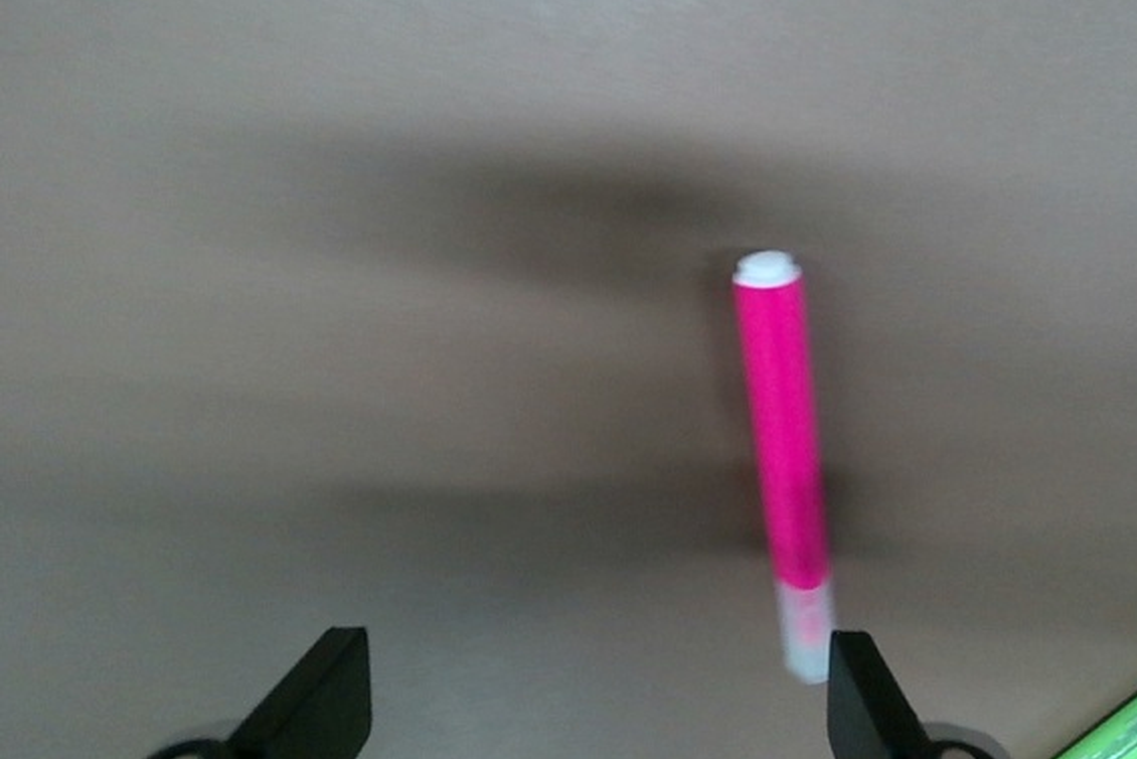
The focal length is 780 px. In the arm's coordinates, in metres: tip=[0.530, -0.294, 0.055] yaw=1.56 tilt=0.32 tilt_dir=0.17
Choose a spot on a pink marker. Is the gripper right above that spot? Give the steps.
Pink marker: pixel (767, 282)
Spot straight below the gripper: (599, 490)
Offset right in the image ~ 0.043 m
Offset up in the image ~ 0.061 m
Image right, in the arm's axes = (cos(yaw), sin(yaw)) = (cos(1.56), sin(1.56)) = (0.011, 1.000)
Image up, in the arm's axes = (-sin(yaw), cos(yaw)) = (-1.000, 0.011)
Move = offset right * image right + offset up * image up = 0.043 * (0.011, 1.000) + 0.061 * (-1.000, 0.011) = (-0.061, 0.044) m
Goal = tip + move = (0.530, -0.294) + (-0.061, 0.044) = (0.469, -0.250) m
Distance to move = sqrt((-0.061)**2 + 0.044**2) = 0.075 m
Lined up (within 0.02 m)? 0.075 >= 0.02, so no
